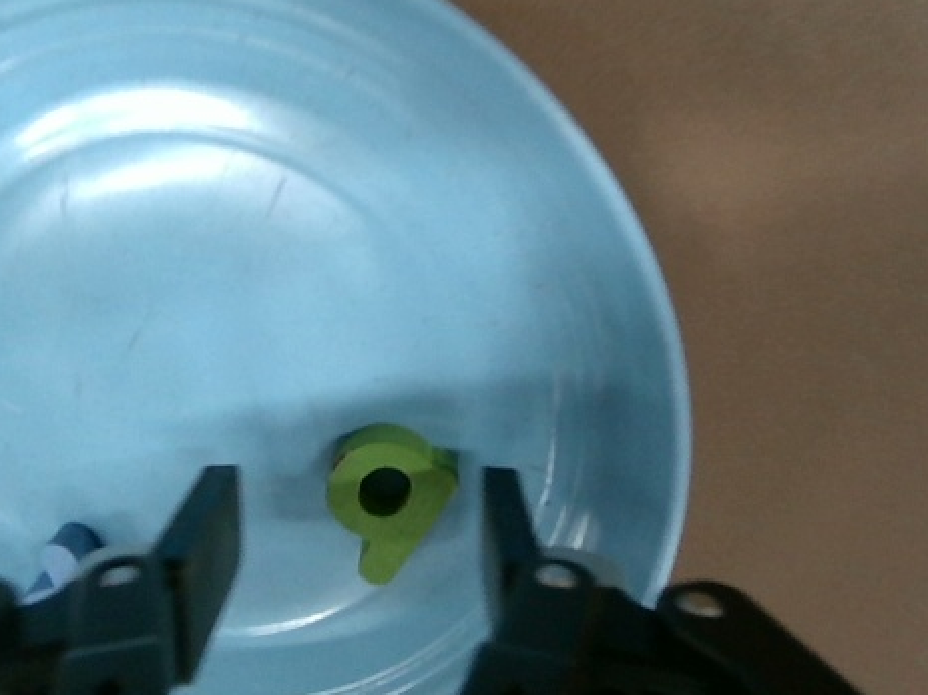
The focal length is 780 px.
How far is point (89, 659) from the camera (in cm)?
8.9
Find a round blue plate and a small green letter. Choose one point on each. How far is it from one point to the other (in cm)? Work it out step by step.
Round blue plate: at (161, 153), depth ≈ 15.5 cm
Small green letter: at (390, 497), depth ≈ 16.4 cm
Difference across the image ≈ 8.5 cm
Depth difference = 16.4 - 15.5 = 0.9 cm
Distance = √(difference across the image² + depth difference²) = √(8.5² + 0.9²) = 8.5 cm
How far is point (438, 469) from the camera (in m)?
0.159
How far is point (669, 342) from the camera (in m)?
0.131
